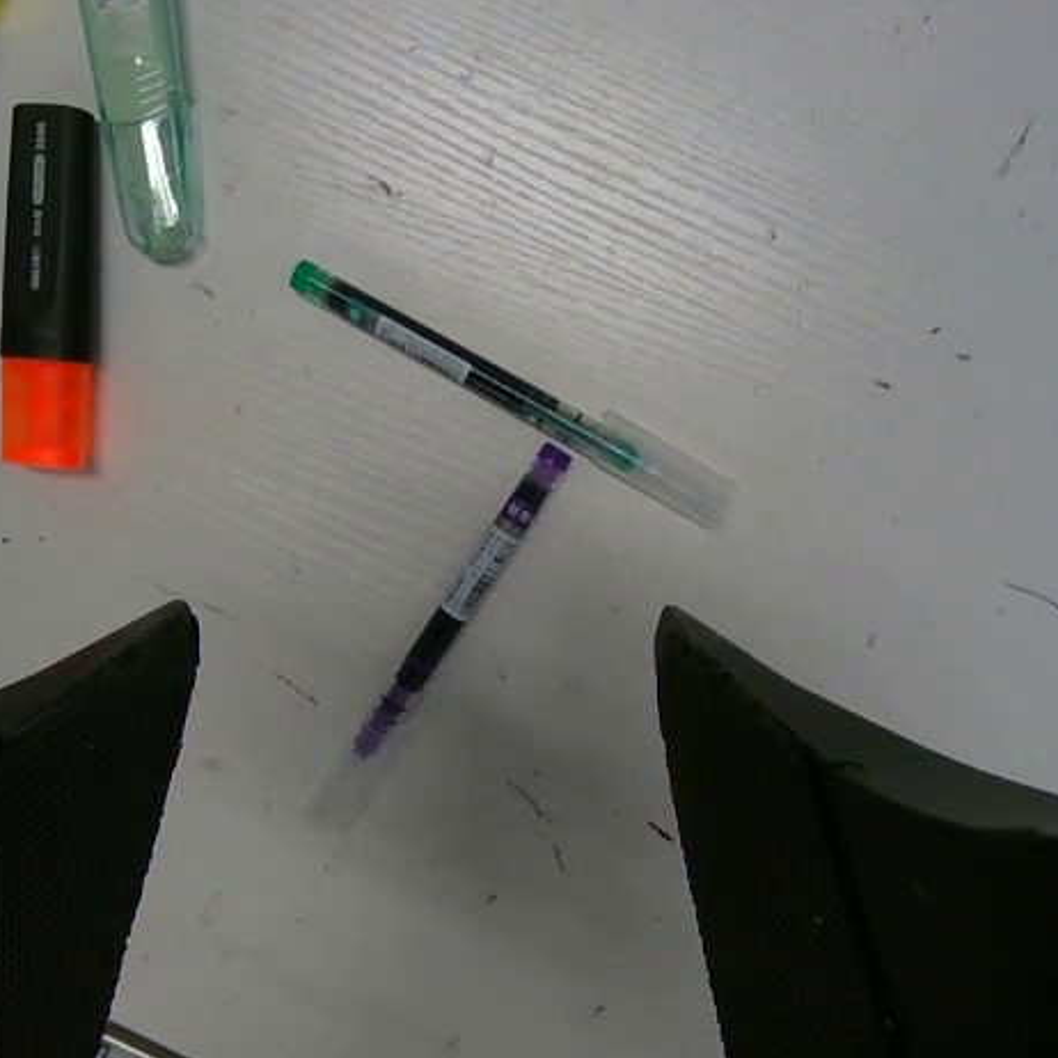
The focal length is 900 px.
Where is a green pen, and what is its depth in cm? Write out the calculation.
Location: (621, 447)
Opposite edges: (297, 265), (727, 509)
Size in the image = sqrt((727 - 297)**2 + (509 - 265)**2) = 494 px
Physical size ~ 14.3 cm
Distance = focal length * physical size / size in the image = 900 * 14.3 / 494 = 26.1 cm
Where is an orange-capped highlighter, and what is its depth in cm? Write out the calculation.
Location: (51, 264)
Opposite edges: (49, 106), (49, 468)
Size in the image = 468 - 106 = 362 px
Physical size ~ 10.4 cm
Distance = focal length * physical size / size in the image = 900 * 10.4 / 362 = 25.9 cm
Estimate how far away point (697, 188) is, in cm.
24.8
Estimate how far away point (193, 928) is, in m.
0.304
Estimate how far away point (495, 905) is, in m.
0.290
